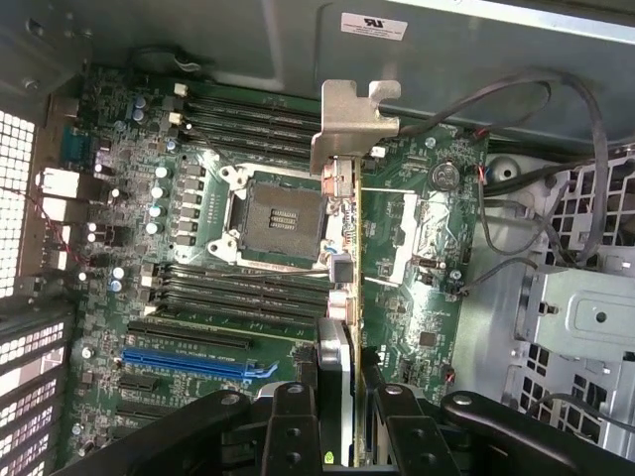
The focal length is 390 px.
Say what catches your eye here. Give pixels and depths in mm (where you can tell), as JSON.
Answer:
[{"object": "gpu", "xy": [343, 219]}, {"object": "motherboard", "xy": [427, 327], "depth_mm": 294}, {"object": "processor socket", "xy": [274, 213], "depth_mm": 288}]

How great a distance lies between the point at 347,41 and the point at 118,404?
0.294 m

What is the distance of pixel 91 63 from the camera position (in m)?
0.283

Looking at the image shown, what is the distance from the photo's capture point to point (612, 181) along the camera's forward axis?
9.79 inches

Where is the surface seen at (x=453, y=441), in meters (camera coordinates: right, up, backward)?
(0.034, -0.049, -0.096)

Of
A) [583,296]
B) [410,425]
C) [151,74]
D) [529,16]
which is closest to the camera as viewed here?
[410,425]

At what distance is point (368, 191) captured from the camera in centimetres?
29.1

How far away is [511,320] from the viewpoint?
31.1cm

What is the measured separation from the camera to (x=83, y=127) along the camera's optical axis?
0.282 metres

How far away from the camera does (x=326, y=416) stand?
0.130 meters

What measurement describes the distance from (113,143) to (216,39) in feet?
0.393

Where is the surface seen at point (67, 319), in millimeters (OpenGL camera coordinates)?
(-180, -56, -281)

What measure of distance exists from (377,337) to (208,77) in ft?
0.750

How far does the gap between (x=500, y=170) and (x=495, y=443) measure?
0.262 meters

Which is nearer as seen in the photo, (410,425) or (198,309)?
(410,425)

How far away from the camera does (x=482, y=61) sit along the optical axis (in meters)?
0.190

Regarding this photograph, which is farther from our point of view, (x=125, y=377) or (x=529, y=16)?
(x=125, y=377)

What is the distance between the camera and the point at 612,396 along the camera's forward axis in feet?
0.729
